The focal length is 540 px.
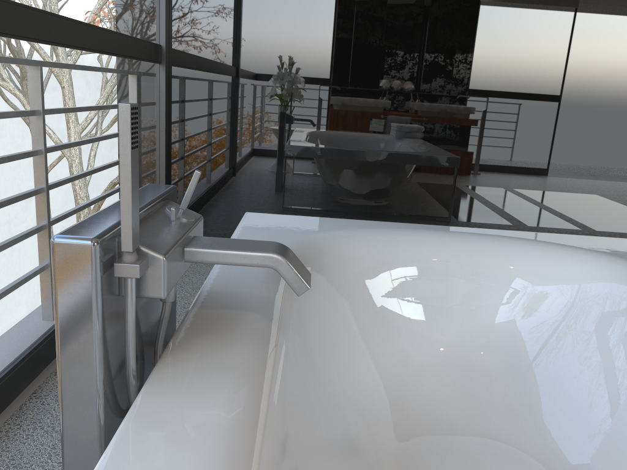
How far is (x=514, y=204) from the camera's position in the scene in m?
3.00

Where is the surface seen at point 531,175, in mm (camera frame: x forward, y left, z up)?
(2957, -1185, 296)

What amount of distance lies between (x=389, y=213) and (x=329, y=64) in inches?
34.0

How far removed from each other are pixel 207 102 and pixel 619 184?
2278mm

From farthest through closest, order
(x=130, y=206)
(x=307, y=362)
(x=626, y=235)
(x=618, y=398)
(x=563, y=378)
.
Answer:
1. (x=626, y=235)
2. (x=563, y=378)
3. (x=618, y=398)
4. (x=307, y=362)
5. (x=130, y=206)

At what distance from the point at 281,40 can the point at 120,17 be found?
10.1 ft

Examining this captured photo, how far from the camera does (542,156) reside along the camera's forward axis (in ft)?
9.62

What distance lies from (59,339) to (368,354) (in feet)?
3.28

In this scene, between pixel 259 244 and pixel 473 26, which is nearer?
pixel 259 244

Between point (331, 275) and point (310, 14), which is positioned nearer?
point (331, 275)

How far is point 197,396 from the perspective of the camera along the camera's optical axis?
73 centimetres

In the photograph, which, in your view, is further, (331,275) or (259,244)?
(331,275)

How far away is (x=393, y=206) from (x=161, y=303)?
215 centimetres

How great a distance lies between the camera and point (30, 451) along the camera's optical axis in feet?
4.41

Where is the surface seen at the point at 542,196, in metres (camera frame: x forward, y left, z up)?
(2.99, -1.26, 0.18)

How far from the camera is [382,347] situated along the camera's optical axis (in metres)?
1.59

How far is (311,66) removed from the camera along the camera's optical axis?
9.27ft

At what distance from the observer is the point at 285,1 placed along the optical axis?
2.75m

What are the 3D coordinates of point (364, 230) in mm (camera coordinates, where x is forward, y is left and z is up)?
(1686, -159, -3)

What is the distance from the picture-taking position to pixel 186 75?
9.31 ft

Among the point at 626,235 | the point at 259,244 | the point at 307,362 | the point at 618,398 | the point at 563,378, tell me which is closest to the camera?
the point at 259,244

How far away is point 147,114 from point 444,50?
11.8ft

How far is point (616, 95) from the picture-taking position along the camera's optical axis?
2.85 meters
